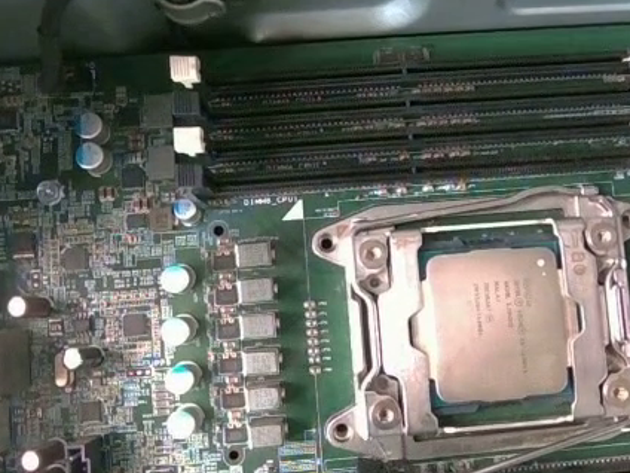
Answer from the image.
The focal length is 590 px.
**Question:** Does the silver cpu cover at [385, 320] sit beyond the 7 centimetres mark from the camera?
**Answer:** yes

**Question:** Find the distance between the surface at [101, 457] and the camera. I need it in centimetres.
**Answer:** roughly 17.0 centimetres

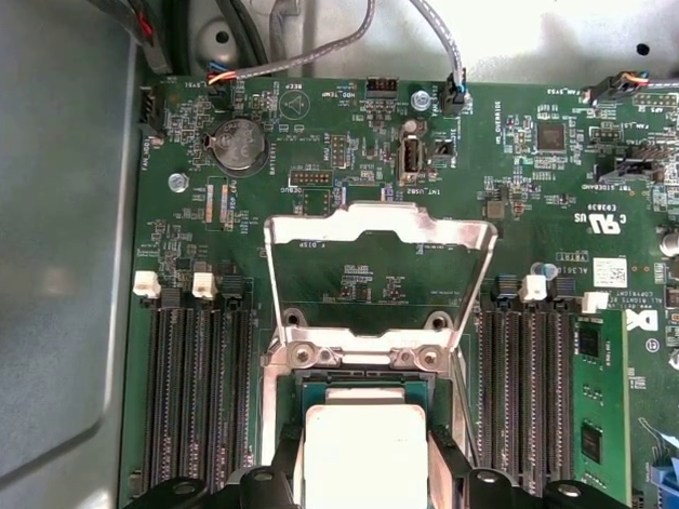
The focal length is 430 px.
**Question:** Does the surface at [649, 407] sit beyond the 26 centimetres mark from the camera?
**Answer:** no

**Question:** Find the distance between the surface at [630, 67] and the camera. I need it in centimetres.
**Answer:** roughly 18.7 centimetres

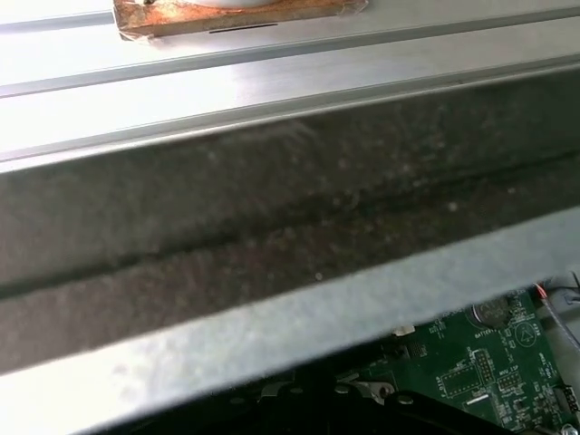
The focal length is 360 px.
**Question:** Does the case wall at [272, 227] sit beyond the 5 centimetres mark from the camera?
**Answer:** no

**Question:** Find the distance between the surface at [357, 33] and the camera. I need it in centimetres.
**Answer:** roughly 23.8 centimetres

